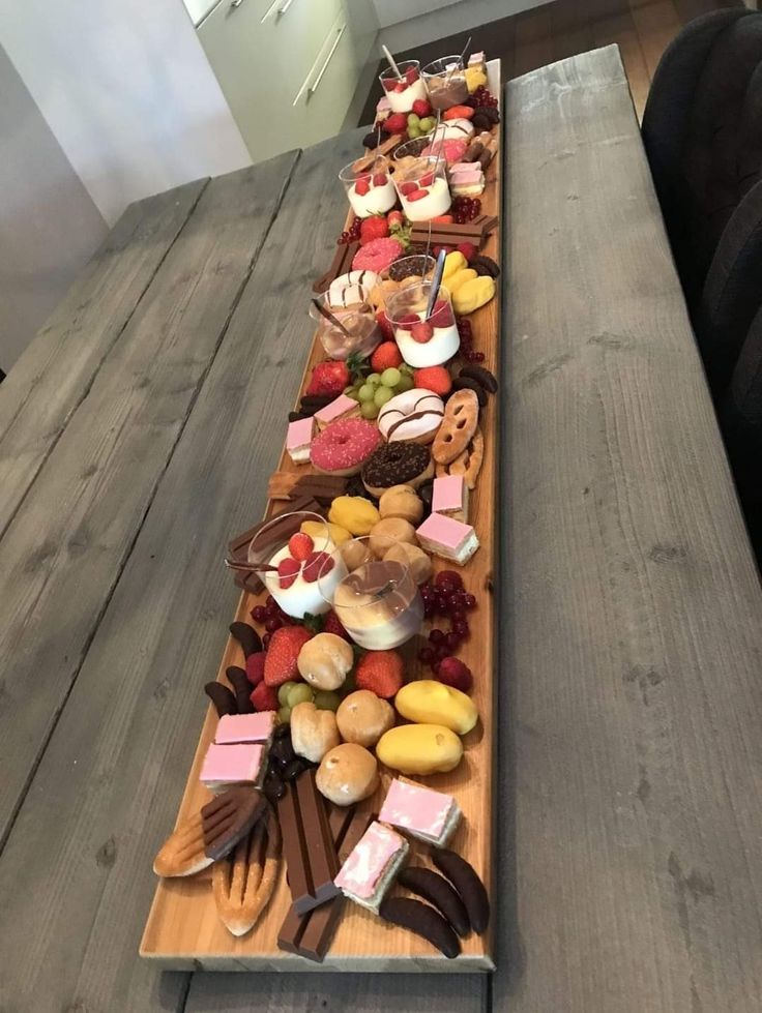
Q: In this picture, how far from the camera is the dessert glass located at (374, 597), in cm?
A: About 78.3 centimeters.
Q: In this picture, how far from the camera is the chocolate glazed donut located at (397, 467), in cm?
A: About 91.3 centimeters.
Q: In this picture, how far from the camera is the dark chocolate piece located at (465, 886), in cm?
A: About 66.2 centimeters.
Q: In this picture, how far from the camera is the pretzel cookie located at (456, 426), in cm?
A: About 93.7 centimeters.
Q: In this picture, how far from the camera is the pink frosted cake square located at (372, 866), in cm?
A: About 67.4 centimeters.
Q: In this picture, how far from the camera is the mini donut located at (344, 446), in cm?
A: About 96.1 centimeters.
